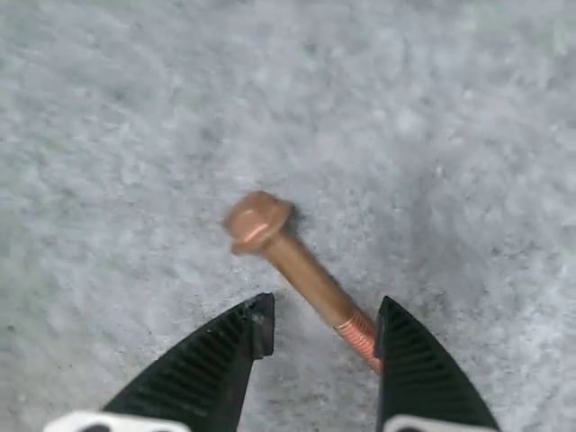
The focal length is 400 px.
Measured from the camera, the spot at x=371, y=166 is 0.120 m away.
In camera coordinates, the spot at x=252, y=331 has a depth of 0.116 m.
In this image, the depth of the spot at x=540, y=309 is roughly 0.142 m.
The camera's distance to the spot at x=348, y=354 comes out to 0.152 m.
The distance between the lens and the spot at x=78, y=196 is 0.126 m.
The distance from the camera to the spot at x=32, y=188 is 0.125 m.
